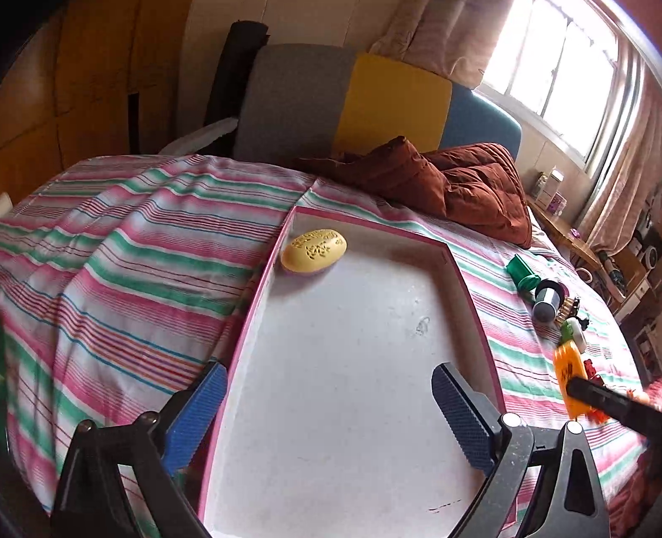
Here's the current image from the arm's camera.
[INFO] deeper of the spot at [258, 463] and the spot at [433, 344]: the spot at [433, 344]
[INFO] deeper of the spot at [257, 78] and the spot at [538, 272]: the spot at [257, 78]
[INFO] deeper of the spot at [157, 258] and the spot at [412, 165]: the spot at [412, 165]
